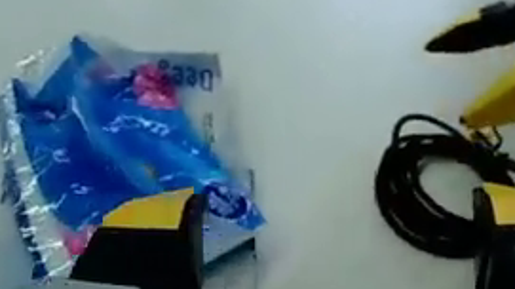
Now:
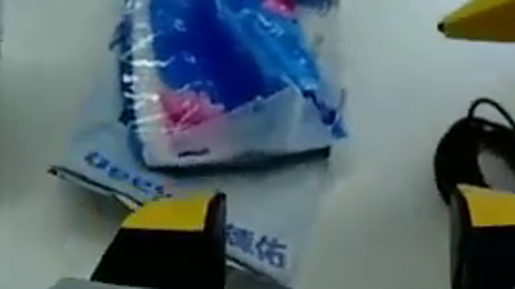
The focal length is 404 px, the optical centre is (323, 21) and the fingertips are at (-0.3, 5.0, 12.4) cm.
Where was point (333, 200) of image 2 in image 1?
out of view
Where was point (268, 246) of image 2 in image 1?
out of view
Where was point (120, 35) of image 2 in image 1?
[7, 185]
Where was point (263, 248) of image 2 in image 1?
out of view
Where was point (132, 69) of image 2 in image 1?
[27, 220]
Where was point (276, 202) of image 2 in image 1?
out of view
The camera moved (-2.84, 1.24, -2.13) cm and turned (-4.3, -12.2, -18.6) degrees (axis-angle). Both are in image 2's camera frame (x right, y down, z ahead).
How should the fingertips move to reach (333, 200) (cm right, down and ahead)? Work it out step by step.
In image 1: out of view, so can't triangulate
Depth ≈ 19.2 cm
Right of the camera ≈ 0.5 cm
Down from the camera ≈ 9.1 cm
From the fingertips = (right, down, depth) − fingertips = (0.5, 9.1, 19.2) − (-0.3, 5.0, 12.4) = (0.8, 4.1, 6.8) cm
Would closing now pinch that exact spot? no
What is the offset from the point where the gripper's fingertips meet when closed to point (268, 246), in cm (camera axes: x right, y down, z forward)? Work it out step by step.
In image 1: out of view, so can't triangulate
Depth ≈ 14.8 cm
Right of the camera ≈ -2.3 cm
Down from the camera ≈ 9.3 cm
From the fingertips = (right, down, depth) − fingertips = (-2.3, 9.3, 14.8) − (-0.3, 5.0, 12.4) = (-2.0, 4.3, 2.4) cm
Would closing now pinch that exact spot? no
